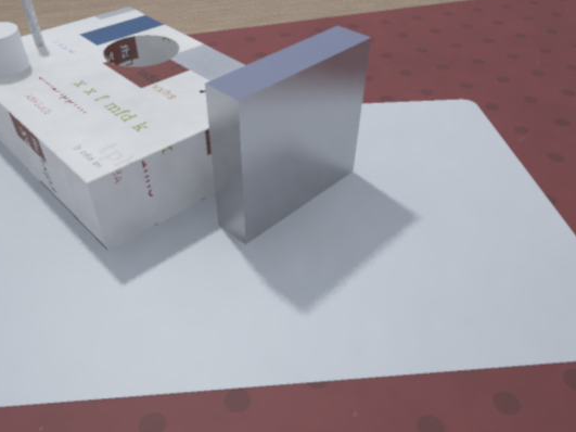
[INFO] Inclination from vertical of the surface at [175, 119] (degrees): 90
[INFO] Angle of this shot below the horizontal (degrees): 41
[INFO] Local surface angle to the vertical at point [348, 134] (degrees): 0
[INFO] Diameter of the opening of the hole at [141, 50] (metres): 0.054
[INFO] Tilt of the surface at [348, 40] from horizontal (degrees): 1
